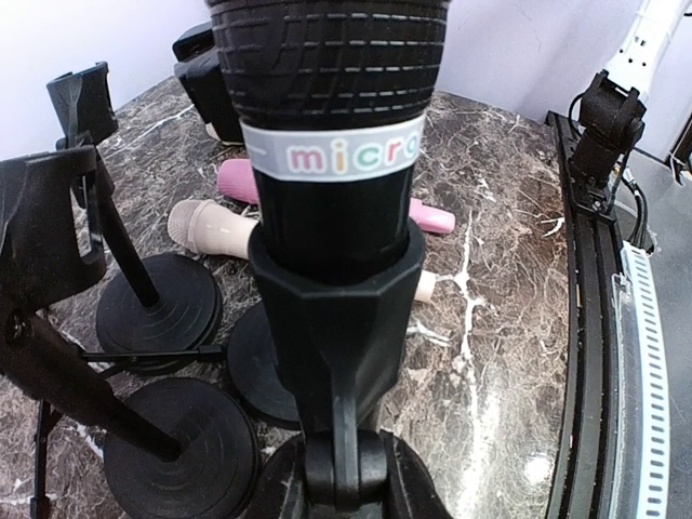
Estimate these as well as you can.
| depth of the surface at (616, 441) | 21.6 centimetres. |
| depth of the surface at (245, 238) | 30.0 centimetres. |
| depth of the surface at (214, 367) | 25.7 centimetres. |
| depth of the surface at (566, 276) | 32.8 centimetres. |
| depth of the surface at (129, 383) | 24.1 centimetres. |
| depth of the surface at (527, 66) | 55.3 centimetres. |
